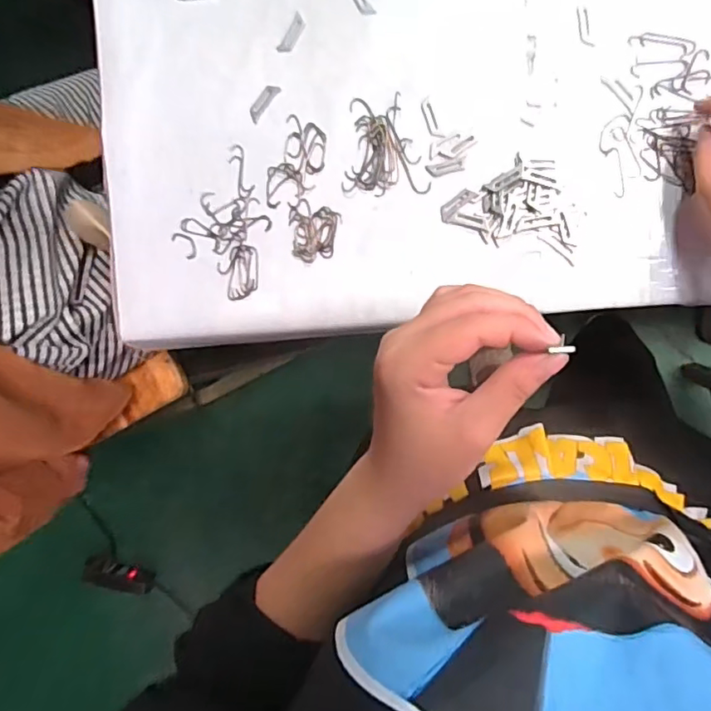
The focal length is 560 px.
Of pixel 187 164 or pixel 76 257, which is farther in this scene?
pixel 76 257

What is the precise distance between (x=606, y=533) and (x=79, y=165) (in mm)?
615

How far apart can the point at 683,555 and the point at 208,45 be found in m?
0.498

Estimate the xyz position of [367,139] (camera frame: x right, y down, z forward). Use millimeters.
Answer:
(10, -179, 444)

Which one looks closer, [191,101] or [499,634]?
[499,634]

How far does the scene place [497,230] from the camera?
427 mm

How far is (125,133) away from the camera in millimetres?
484

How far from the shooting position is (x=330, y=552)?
0.294m

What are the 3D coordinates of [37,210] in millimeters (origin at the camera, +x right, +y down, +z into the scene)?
(-295, -139, 541)

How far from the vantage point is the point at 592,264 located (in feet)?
1.371

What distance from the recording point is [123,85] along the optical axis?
48.1 centimetres

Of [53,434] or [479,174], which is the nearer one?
[479,174]

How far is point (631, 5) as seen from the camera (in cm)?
38.3

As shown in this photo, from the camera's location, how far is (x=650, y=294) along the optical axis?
1.347ft

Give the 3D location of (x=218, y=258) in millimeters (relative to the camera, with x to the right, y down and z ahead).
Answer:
(-115, -85, 485)

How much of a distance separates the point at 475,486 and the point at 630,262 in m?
0.213

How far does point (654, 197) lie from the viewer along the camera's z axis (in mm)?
398

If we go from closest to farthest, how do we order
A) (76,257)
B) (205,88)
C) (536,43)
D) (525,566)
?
(525,566) < (536,43) < (205,88) < (76,257)

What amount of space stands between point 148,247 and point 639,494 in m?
0.427

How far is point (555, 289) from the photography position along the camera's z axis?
1.408 feet

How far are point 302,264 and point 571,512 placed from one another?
0.280m

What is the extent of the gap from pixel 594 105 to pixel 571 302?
0.156 meters

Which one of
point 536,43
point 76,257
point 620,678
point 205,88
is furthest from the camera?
point 76,257
